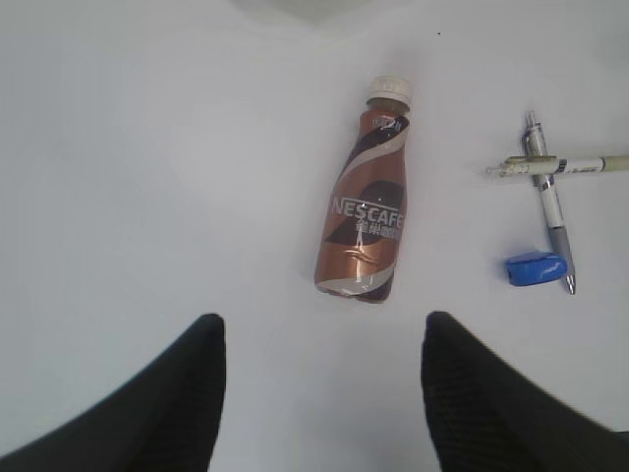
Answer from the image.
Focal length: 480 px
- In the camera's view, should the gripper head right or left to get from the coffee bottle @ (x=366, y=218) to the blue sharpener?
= right
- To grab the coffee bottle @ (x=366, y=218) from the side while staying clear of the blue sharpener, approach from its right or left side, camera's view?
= left
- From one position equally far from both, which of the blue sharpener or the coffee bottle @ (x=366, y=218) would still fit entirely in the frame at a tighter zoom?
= the blue sharpener
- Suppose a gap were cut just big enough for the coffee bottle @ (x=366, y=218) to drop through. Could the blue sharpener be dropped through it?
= yes
